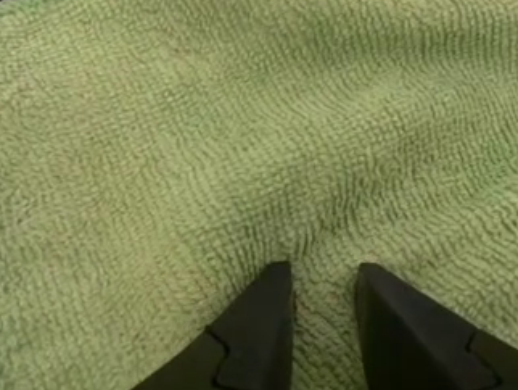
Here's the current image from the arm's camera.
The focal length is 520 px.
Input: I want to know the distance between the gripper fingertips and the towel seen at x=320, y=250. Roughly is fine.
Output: 1 centimetre
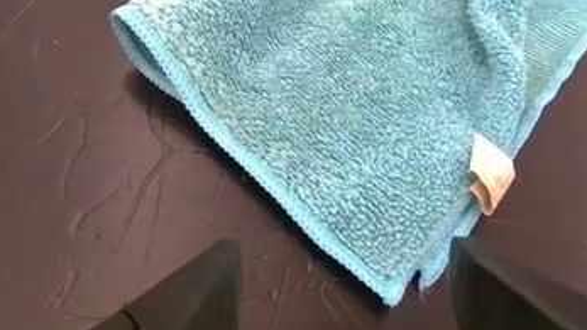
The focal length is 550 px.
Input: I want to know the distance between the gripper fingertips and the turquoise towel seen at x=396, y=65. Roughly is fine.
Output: 12 centimetres
